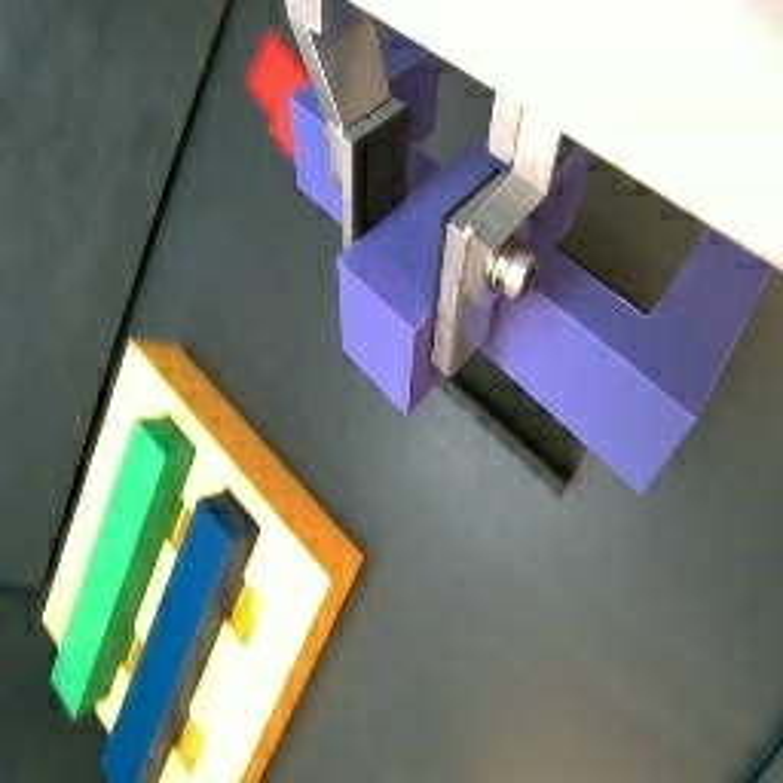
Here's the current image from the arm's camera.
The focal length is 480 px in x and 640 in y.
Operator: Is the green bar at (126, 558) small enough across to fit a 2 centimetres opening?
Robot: no
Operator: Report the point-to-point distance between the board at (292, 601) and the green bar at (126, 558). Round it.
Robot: 14 centimetres
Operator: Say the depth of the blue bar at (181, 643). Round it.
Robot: 34 centimetres
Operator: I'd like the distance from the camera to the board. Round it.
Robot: 33 centimetres
